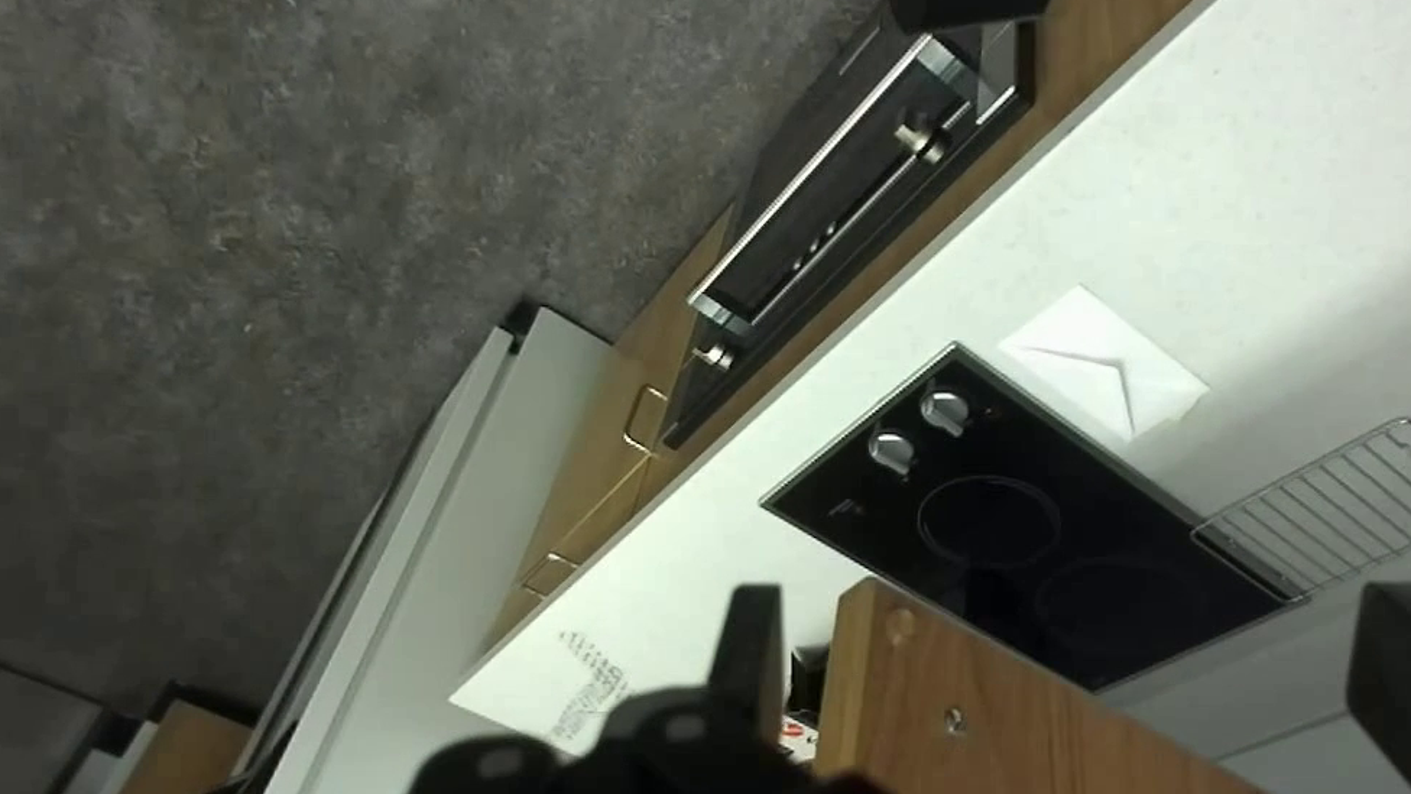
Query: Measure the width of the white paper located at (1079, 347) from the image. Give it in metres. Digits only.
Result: 0.089
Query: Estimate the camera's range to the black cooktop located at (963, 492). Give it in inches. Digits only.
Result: 39.6
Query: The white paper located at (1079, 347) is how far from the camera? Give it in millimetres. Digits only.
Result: 879
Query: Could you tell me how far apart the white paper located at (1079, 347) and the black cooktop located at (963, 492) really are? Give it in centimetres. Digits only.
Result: 19.3
